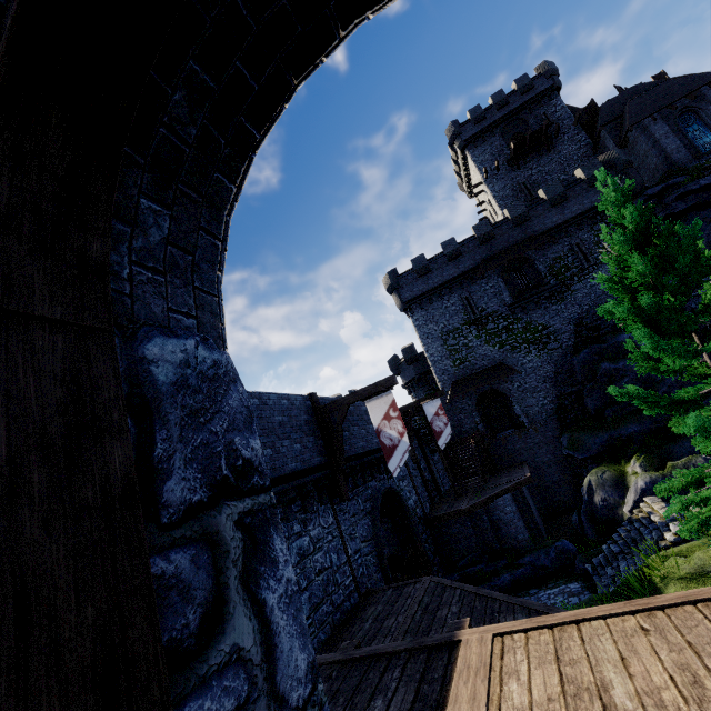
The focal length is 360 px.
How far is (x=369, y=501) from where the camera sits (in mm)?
15289

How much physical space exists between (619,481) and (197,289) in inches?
960

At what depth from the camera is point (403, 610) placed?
31.8ft

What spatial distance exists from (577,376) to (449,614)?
73.8 feet

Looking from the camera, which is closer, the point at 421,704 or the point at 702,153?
the point at 421,704

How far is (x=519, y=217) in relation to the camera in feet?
98.0

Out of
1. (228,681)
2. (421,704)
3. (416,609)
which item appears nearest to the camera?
(228,681)

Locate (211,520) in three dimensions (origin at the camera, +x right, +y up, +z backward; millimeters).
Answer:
(-571, -654, -1410)

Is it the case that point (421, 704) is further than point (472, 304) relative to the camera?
No

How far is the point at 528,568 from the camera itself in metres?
17.1

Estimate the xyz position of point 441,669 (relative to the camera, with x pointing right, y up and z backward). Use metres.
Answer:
(0.79, -2.87, -3.25)

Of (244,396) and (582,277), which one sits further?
(582,277)

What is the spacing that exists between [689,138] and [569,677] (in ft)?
125

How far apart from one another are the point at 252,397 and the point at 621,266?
31.2 ft

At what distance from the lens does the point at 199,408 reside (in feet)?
5.24

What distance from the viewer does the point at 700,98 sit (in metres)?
26.6

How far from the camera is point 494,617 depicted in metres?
7.81

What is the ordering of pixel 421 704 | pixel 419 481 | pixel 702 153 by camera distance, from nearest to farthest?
pixel 421 704
pixel 419 481
pixel 702 153

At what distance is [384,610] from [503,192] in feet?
128

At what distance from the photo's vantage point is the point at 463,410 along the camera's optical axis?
30.3 metres

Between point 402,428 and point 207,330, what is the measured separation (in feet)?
36.2

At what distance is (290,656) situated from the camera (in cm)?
147

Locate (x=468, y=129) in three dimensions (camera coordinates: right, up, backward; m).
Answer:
(12.38, 24.82, -39.03)
